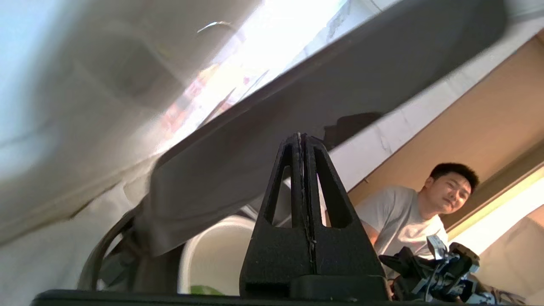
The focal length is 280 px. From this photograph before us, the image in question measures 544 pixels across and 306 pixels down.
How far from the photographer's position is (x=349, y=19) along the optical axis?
89.9 centimetres

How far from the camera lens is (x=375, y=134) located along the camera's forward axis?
1315 mm

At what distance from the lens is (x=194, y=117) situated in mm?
558

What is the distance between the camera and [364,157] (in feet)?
4.403
